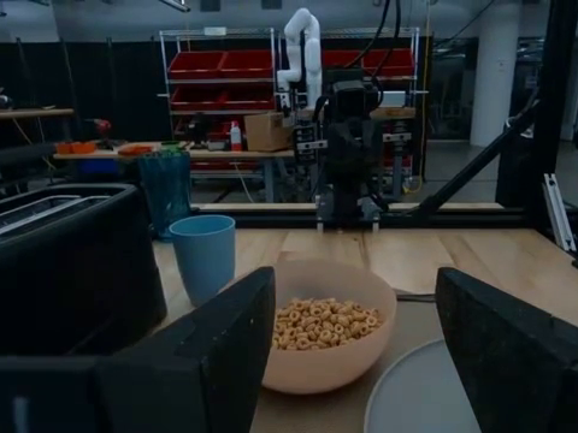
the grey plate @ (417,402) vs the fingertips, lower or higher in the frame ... Lower
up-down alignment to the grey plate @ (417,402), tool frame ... Down: 8 inches
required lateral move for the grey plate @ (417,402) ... Right
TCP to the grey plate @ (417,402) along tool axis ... 6 inches
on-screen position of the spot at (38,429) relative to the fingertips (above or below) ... Below
